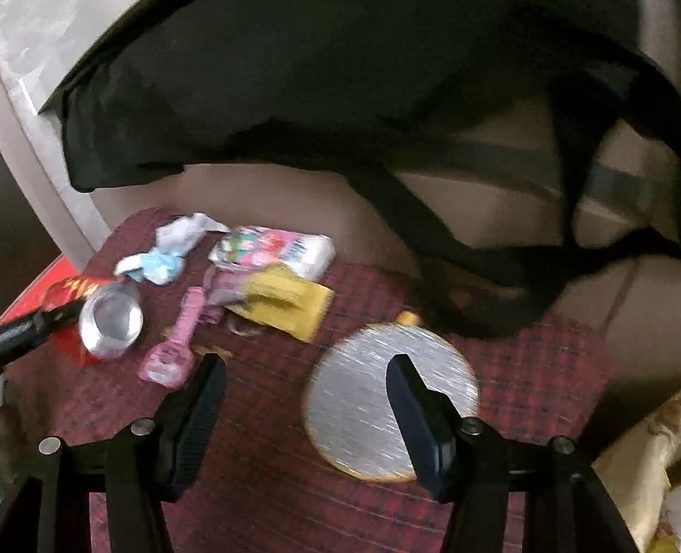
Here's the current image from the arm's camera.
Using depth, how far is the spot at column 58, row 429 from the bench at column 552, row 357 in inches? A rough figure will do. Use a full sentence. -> A straight line from the spot at column 58, row 429 to the bench at column 552, row 357 would be 17 in long.
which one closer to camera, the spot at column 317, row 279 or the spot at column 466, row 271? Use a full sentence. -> Comparing how far the spot at column 317, row 279 and the spot at column 466, row 271 are from the camera, the nearer is the spot at column 466, row 271.
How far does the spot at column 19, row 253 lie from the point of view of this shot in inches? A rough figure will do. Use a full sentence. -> Looking through the camera, the spot at column 19, row 253 is about 54 in away.
